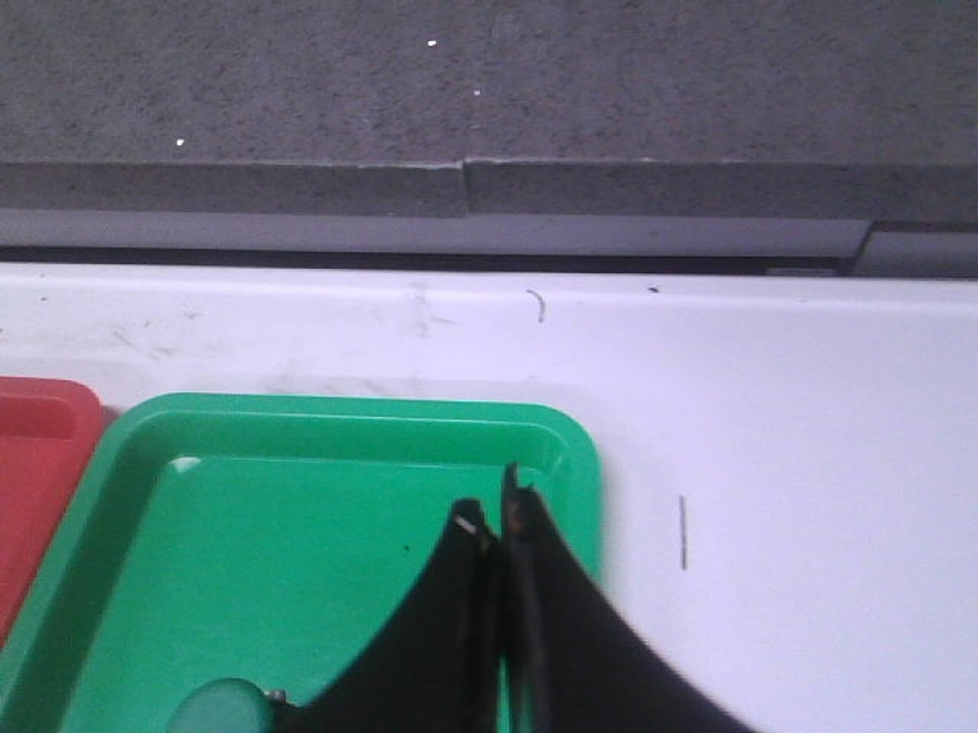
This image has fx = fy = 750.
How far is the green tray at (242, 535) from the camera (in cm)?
35.5
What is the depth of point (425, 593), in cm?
8.5
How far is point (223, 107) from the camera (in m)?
0.45
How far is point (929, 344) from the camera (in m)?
0.42
